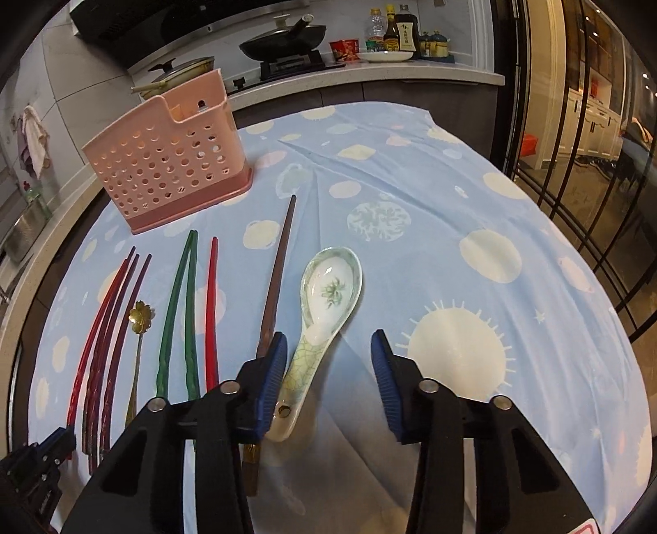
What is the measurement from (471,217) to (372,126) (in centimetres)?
24.0

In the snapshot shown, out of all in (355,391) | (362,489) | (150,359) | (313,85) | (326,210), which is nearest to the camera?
(362,489)

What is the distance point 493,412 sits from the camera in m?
0.061

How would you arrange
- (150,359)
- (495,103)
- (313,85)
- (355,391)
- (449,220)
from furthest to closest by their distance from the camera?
(495,103)
(313,85)
(449,220)
(150,359)
(355,391)

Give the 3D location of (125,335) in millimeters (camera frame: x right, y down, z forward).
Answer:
(-178, 52, 164)

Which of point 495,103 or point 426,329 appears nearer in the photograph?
point 426,329

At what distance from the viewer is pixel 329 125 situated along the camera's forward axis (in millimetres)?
359

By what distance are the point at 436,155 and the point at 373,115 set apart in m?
0.180

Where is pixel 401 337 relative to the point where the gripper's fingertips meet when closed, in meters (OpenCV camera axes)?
(0.039, -0.002, 0.007)

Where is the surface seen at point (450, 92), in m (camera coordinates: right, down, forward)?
(0.380, -0.582, 0.582)

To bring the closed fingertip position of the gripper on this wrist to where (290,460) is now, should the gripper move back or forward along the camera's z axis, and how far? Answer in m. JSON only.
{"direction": "back", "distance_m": 0.027}

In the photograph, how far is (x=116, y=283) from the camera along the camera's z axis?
0.687 ft

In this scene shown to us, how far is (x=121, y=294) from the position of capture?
0.643 ft

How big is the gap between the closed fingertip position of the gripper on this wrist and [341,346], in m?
0.011

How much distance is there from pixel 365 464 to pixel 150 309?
191mm

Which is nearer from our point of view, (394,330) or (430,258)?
(394,330)

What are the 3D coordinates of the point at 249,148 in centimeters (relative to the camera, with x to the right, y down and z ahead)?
(-12.6, -20.2, 35.1)

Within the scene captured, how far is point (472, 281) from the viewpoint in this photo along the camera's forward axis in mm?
150

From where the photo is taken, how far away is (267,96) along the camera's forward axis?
53.7 centimetres

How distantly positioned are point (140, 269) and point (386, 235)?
0.246 meters

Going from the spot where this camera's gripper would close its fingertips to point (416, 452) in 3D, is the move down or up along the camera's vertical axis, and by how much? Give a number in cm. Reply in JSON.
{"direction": "down", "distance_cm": 4.8}

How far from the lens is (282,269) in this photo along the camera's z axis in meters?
0.181

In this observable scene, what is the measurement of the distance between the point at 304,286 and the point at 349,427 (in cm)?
8.7

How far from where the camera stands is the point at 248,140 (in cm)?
37.3

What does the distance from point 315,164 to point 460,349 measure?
24.3 centimetres

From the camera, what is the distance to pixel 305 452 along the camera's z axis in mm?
104

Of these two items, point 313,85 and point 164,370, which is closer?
point 164,370
